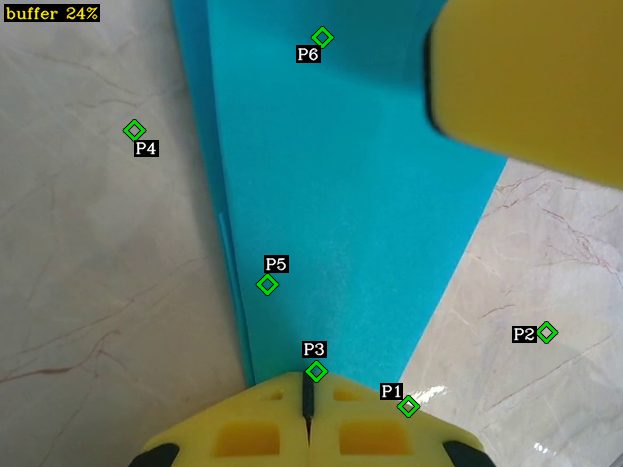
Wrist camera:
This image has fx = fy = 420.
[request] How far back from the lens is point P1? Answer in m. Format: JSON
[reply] {"answer_m": 0.073}
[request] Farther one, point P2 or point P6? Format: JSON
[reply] {"answer": "point P2"}
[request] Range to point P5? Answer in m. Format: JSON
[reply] {"answer_m": 0.083}
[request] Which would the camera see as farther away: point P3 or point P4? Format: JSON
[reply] {"answer": "point P3"}
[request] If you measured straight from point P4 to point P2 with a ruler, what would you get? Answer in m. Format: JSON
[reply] {"answer_m": 0.163}
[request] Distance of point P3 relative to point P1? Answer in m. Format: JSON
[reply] {"answer_m": 0.026}
